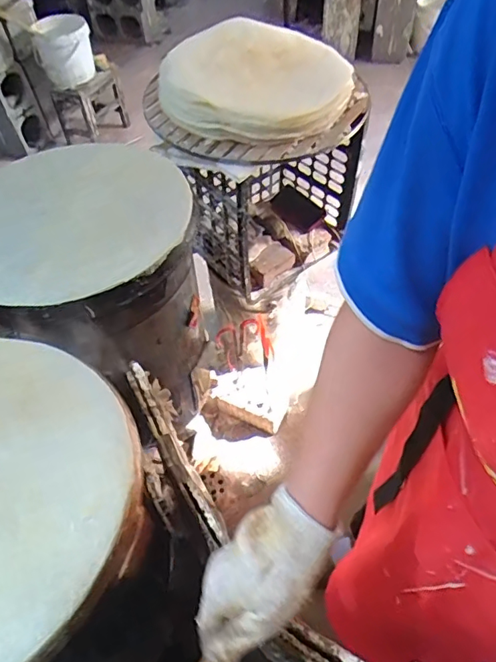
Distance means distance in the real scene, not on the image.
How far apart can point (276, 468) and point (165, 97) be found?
1.000 m

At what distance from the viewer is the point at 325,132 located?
39.55 inches

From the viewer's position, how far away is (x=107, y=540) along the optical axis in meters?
0.483

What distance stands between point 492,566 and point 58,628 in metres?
0.367

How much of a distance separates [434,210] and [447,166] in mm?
29

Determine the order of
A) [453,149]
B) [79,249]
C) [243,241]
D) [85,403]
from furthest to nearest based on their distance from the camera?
[243,241] → [79,249] → [85,403] → [453,149]

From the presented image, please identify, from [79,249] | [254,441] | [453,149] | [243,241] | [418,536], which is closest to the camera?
[453,149]

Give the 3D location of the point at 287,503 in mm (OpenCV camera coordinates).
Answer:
(32, 139, 409)

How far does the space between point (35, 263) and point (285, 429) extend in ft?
3.301

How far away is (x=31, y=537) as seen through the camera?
0.477 m

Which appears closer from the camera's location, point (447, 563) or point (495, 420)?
point (495, 420)

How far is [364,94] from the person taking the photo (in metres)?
1.129

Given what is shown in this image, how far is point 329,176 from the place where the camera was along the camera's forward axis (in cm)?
138.4

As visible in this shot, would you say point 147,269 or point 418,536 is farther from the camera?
point 147,269

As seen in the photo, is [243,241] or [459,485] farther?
[243,241]

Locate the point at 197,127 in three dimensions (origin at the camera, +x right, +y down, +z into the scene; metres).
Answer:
(-0.099, -0.401, 1.000)

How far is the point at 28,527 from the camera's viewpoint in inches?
19.03

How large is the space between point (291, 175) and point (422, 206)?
1.251 meters

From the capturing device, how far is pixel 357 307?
38.8 cm

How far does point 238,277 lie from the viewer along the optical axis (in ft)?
4.271

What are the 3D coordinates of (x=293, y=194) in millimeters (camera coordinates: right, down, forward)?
(136, -407, 1511)

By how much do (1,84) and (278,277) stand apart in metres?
1.953

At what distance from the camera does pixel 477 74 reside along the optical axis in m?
0.235
